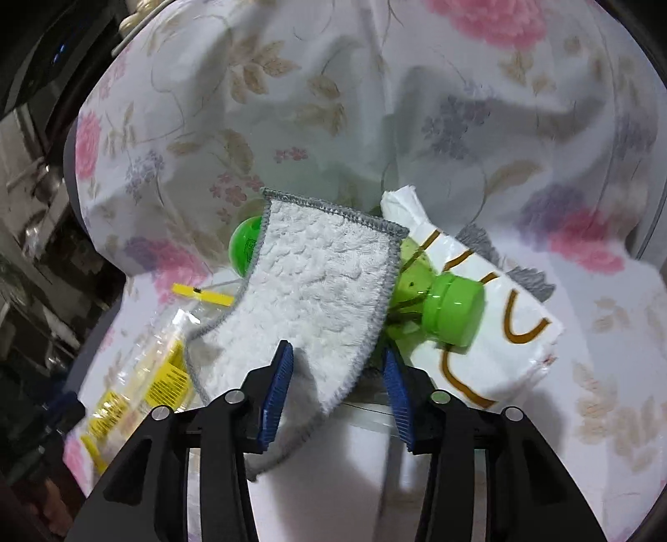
Prompt: Is the point at (511, 413) more than 4cm from where the picture was taken?
1. Yes 2. No
Response: 1.

Prompt: Which is nearest the camera out of the point at (315, 117) and the point at (141, 395)?
1. the point at (141, 395) 2. the point at (315, 117)
Response: 2.

Prompt: The point at (359, 181) — depth?
1. 20.5cm 2. 13.2cm 3. 8.5cm
Response: 1.

Prompt: If you measured straight from the point at (282, 201) to the point at (380, 224) with a ruler, what would you get?
1. 4.7cm 2. 6.8cm 3. 9.8cm
Response: 2.

Prompt: Please tell me the depth of the point at (282, 201) as seen from the camera.
1. 21.3cm 2. 14.1cm
Response: 2.

Prompt: Quick one: depth of the point at (542, 248)?
1. 12.9cm 2. 6.2cm 3. 8.9cm 4. 18.6cm
Response: 4.

